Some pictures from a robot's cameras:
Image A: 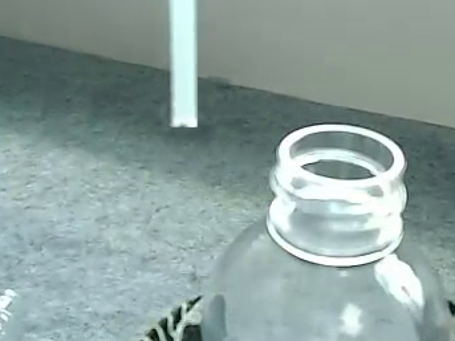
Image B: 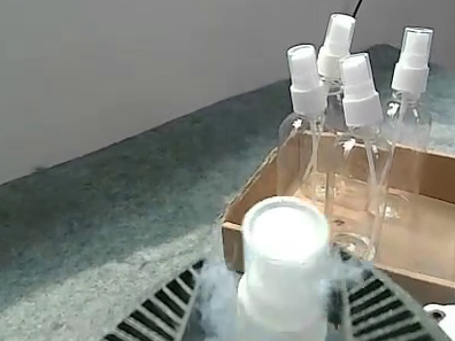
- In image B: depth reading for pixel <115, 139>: 532 mm
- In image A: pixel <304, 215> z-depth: 93 mm
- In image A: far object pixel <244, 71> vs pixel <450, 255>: pixel <244, 71>
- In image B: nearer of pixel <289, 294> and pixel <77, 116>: pixel <289, 294>
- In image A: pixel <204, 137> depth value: 444 mm
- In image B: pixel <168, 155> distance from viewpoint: 506 mm
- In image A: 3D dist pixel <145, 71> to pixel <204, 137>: 136 mm
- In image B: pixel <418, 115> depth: 367 mm
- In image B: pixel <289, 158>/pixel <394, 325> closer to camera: pixel <394, 325>
